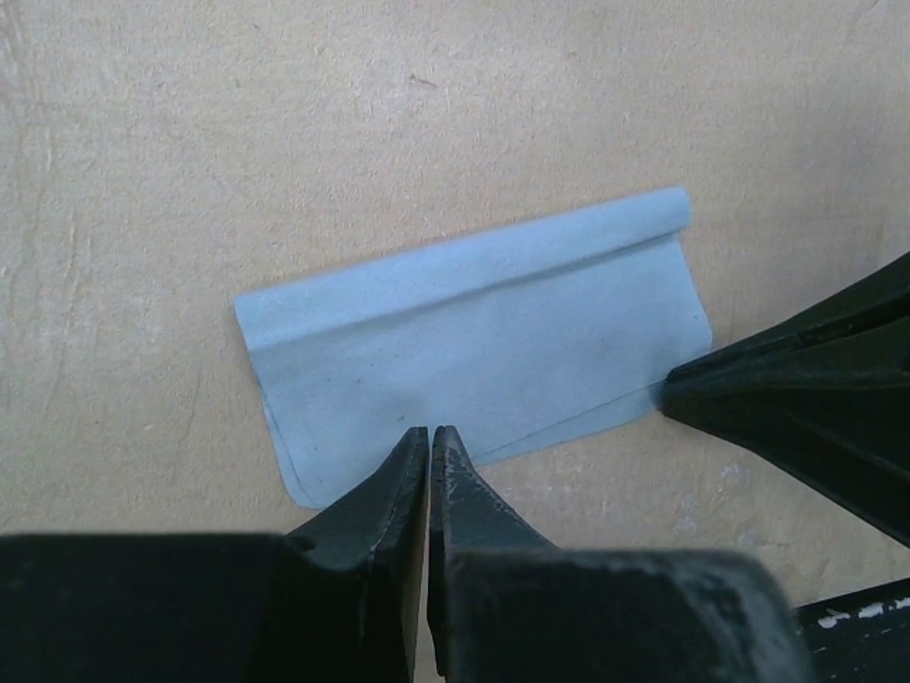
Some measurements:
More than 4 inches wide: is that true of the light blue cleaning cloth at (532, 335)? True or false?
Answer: false
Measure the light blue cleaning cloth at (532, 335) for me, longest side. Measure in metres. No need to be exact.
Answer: 0.14 metres
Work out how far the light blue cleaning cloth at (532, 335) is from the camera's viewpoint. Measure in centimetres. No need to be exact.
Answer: 17 centimetres
